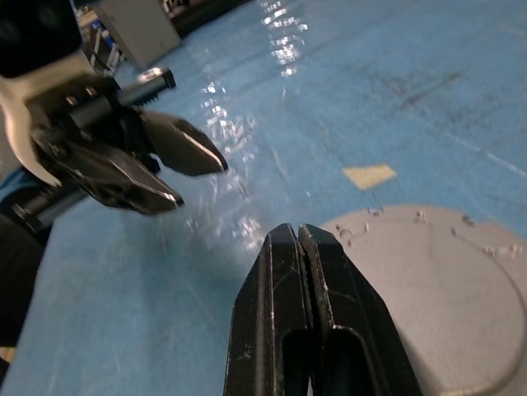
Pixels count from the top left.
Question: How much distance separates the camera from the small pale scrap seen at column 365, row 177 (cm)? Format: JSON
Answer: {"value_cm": 21.4}

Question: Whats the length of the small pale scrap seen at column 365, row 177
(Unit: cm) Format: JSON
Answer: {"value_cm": 2.9}

